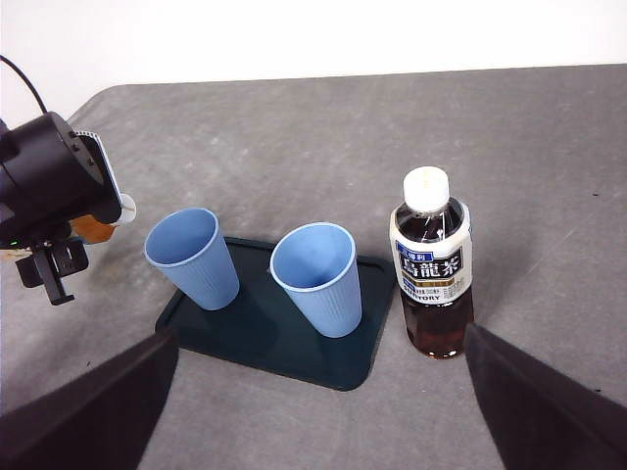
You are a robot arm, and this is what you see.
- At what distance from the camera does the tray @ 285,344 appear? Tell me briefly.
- Estimated at 47.9 cm.
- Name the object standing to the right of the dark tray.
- It is a bottle of dark tea with a white cap.
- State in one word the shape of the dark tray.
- Rectangular
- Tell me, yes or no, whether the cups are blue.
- Yes, they are blue.
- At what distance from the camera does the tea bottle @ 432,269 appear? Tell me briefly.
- Approximately 33.1 cm.
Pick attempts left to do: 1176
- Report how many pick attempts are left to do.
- 1176 pick attempts
